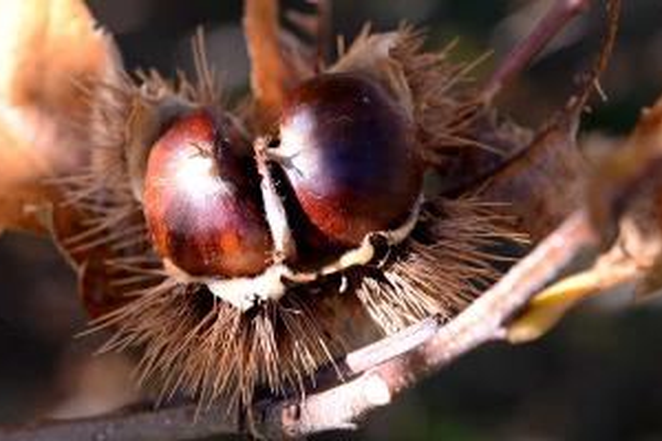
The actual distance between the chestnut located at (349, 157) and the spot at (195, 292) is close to 4 cm.
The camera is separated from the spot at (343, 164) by 35 cm.
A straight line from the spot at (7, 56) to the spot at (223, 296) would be 7 cm long.
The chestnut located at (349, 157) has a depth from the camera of 35 cm.
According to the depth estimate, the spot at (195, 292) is 37 cm from the camera.
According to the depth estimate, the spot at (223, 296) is 37 cm from the camera.
